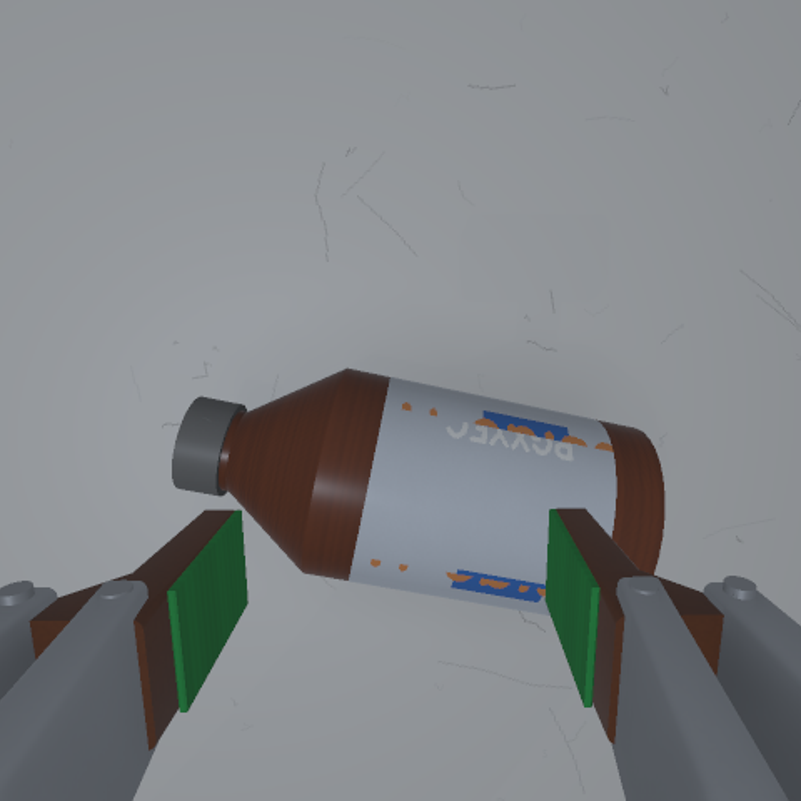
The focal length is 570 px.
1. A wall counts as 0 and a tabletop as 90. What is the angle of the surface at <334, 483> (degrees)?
~85 degrees
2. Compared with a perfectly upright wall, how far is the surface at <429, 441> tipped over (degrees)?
~56 degrees
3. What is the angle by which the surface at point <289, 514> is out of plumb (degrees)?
~50 degrees
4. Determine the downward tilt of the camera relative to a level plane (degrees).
~86 degrees
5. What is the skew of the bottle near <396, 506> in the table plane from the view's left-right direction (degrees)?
~12 degrees
